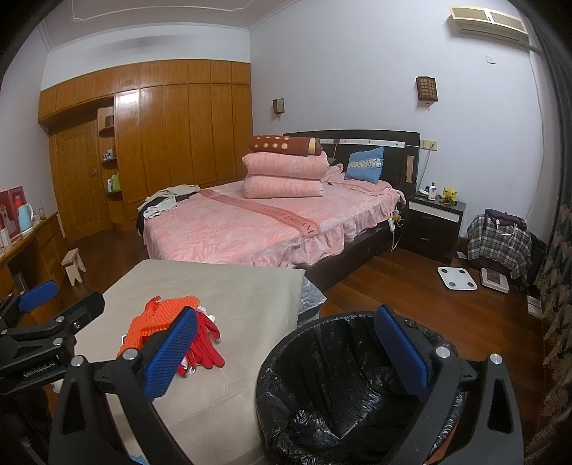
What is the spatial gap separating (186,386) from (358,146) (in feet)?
7.874

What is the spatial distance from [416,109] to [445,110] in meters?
0.298

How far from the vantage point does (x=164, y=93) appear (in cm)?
228.9

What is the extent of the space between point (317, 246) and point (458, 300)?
100.5 centimetres

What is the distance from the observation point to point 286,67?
2.457 meters

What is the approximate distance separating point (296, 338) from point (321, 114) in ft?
8.899

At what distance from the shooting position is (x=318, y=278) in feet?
3.939

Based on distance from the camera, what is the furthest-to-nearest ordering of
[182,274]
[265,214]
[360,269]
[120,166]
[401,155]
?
[120,166]
[401,155]
[360,269]
[265,214]
[182,274]

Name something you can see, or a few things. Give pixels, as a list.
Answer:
- band (291, 220)

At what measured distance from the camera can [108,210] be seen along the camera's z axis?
2.668 m

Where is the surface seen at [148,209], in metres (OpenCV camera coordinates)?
(-1.099, -0.276, 1.488)

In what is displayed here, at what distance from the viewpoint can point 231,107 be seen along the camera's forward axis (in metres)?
3.095

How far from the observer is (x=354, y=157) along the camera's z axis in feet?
6.691

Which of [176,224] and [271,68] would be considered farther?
[271,68]

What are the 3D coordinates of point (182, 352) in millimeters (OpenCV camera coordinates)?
(-52, 54, 92)

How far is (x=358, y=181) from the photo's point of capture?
6.226 feet

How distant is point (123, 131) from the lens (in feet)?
6.972

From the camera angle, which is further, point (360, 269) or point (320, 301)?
point (360, 269)
